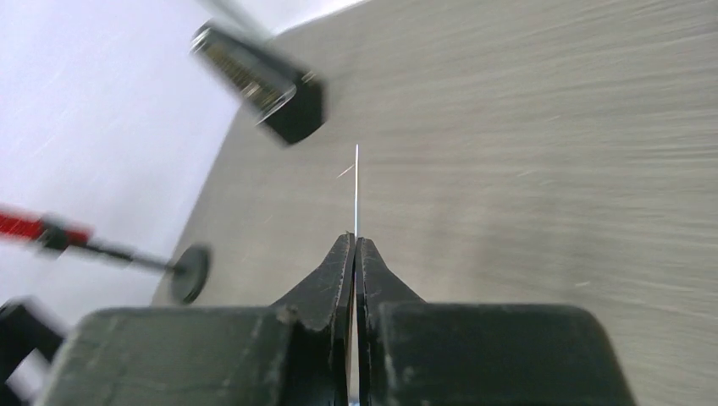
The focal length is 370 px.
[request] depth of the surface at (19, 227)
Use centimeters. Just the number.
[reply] 49.5
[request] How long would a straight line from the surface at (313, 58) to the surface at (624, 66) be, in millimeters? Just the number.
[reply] 512
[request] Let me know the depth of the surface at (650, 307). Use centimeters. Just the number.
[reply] 23.9
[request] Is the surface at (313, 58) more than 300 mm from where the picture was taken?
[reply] yes
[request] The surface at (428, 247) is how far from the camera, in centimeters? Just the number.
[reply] 36.5
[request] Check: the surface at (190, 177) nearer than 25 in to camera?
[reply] no
